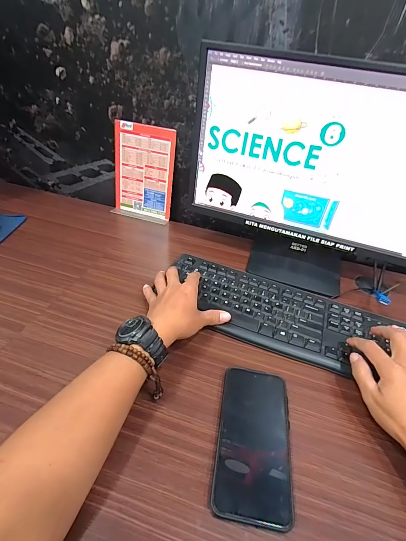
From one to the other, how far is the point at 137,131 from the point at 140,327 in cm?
51.2

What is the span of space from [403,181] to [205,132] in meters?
0.347

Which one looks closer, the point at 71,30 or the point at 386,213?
the point at 386,213

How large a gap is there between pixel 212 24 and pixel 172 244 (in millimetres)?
417

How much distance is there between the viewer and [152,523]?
26.4cm

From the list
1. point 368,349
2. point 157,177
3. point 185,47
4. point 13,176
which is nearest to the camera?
point 368,349

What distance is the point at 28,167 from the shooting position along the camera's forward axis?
821 millimetres

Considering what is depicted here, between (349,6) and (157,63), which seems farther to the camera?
(157,63)

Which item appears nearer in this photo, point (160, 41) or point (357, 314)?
point (357, 314)

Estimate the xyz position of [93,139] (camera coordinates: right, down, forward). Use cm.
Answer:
(-27.3, -32.7, 71.4)

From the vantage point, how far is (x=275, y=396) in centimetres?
35.9

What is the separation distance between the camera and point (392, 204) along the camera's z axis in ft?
1.597

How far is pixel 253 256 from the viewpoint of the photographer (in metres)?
0.634

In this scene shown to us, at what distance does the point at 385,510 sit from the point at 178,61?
753 millimetres

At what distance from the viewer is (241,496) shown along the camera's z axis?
0.278 meters

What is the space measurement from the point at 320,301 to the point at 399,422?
8.73 inches

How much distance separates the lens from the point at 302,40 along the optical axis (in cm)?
49.7

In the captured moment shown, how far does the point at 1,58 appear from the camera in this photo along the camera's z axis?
0.670m

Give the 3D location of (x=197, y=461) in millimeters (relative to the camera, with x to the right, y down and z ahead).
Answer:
(-5, 207, 308)

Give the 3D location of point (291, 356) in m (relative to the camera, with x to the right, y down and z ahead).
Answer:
(0.131, 0.128, 0.422)

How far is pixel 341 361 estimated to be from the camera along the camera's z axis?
41.1 cm

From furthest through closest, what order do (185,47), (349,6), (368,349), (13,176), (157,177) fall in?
(13,176) → (157,177) → (185,47) → (349,6) → (368,349)

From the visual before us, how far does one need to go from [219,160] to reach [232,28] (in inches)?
8.90
